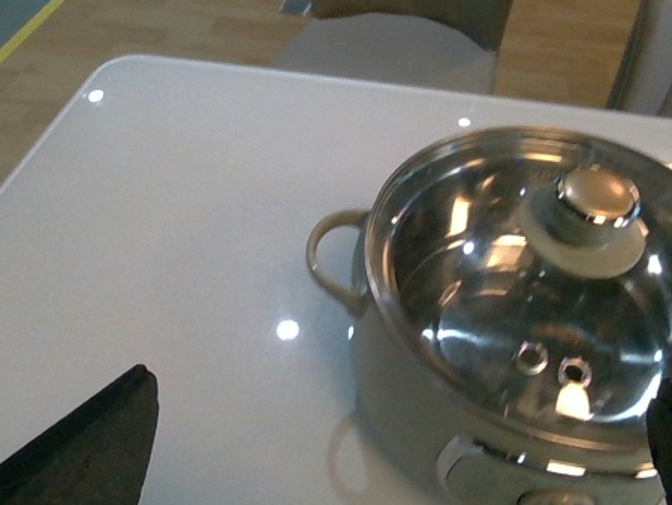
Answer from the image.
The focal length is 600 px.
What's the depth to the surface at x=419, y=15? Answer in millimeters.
Depth: 1434 millimeters.
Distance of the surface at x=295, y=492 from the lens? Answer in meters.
Close to 0.412 meters.
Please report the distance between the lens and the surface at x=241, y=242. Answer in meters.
Depth: 0.562 meters.
